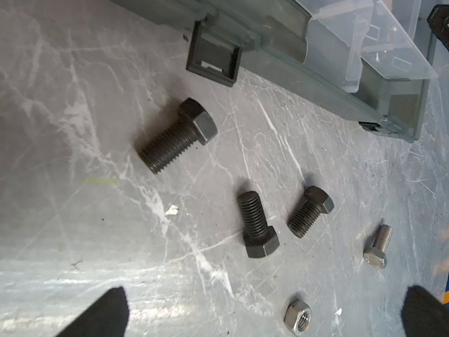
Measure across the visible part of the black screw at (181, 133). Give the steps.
True span ≈ 4.0 cm
Edge pixels: (147, 165), (206, 111)
Span in the image = √((206 − 147)² + (165 − 111)²) = 80 px
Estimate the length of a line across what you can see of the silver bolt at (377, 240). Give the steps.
True span ≈ 4.7 cm
Edge pixels: (373, 266), (380, 226)
Span in the image = √((380 − 373)² + (266 − 226)²) = 41 px
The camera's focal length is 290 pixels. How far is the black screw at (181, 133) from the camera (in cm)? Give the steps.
Depth = focal length × true span / span in the image = 290 × 4.0 / 80 = 14.5 cm
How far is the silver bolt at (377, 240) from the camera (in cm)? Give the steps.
Depth = focal length × true span / span in the image = 290 × 4.7 / 41 = 33.2 cm
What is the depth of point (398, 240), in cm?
42.5
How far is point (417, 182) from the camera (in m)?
0.46
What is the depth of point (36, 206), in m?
0.13
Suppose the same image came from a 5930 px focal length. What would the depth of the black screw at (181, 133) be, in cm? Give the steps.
Depth = focal length × true span / span in the image = 5930 × 4.0 / 80 = 296.5 cm
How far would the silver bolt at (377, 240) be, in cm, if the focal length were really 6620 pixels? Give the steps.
Depth = focal length × true span / span in the image = 6620 × 4.7 / 41 = 758.9 cm
